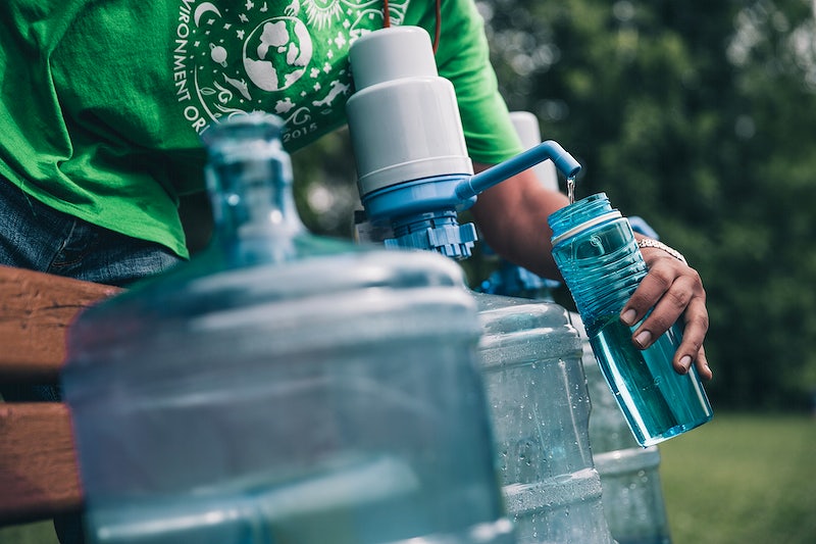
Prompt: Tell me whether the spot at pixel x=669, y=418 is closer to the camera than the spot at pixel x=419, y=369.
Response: nope

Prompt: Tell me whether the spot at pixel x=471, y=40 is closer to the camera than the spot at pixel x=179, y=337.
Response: nope

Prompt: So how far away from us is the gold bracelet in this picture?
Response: Looks like 122 cm.

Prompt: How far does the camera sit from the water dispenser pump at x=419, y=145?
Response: Close to 117 cm.

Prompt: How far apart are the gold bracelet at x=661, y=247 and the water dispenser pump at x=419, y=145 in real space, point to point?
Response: Just about 23 cm.

